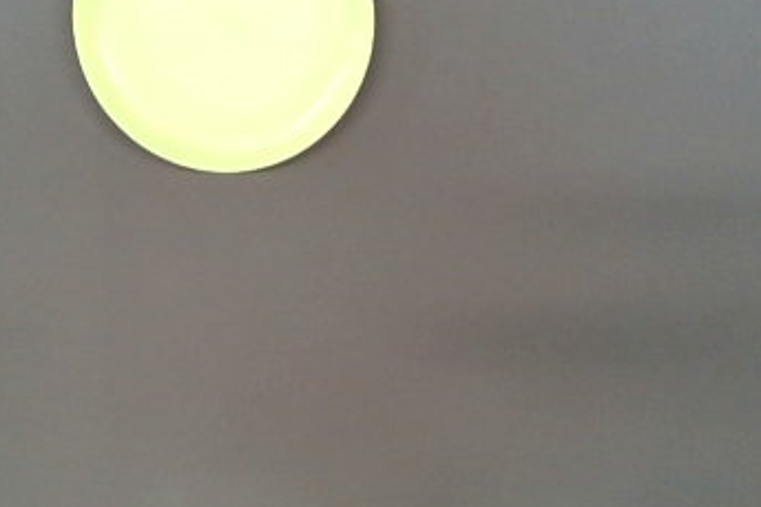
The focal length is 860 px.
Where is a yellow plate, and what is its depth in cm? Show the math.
Pixel: (222, 16)
Endpoints: (74, 18), (374, 18)
Apparent size = 374 - 74 = 300 px
Real size ~ 18.8 cm
Depth = focal length * real size / apparent size = 860 * 18.8 / 300 = 53.9 cm
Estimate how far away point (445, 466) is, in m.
0.630
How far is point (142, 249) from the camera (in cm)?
58.6
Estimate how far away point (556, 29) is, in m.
0.547
